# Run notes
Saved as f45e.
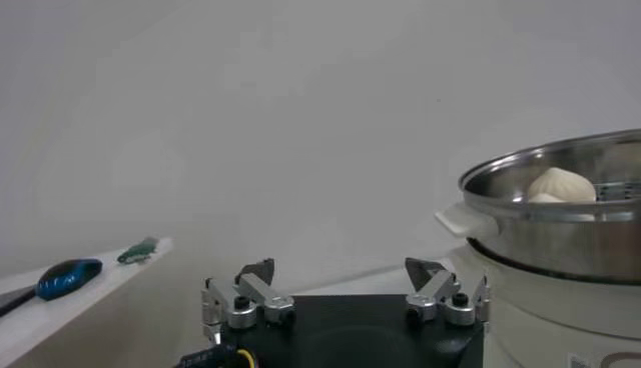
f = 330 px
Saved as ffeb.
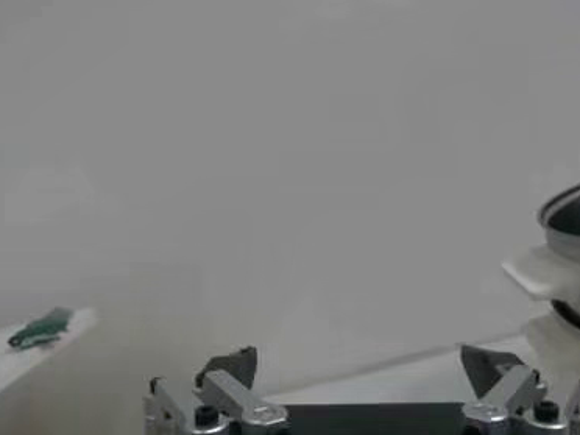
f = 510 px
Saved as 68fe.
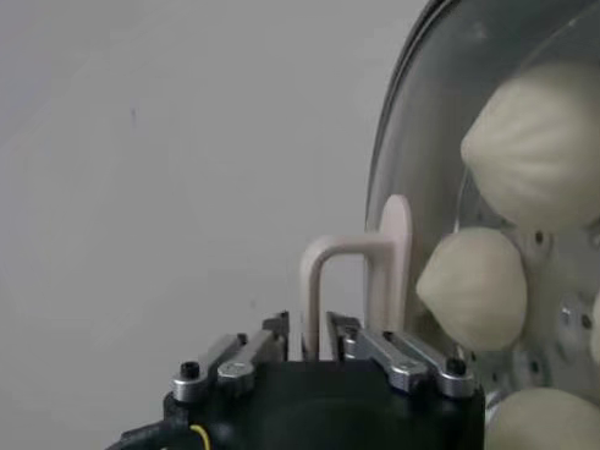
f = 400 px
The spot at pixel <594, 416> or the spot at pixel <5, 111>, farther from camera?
the spot at pixel <5, 111>

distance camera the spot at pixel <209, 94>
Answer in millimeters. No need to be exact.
about 467 millimetres

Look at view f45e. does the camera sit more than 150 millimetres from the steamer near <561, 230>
yes

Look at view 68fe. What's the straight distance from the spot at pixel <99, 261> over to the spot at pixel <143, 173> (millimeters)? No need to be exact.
about 116 millimetres

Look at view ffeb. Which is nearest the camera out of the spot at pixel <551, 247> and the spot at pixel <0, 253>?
the spot at pixel <551, 247>

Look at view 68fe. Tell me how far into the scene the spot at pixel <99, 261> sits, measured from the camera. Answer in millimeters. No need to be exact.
about 464 millimetres

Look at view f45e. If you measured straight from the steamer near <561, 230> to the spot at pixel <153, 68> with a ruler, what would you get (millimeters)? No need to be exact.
about 667 millimetres

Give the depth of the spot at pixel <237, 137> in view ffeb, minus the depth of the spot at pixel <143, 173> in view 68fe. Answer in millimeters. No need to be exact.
184 millimetres

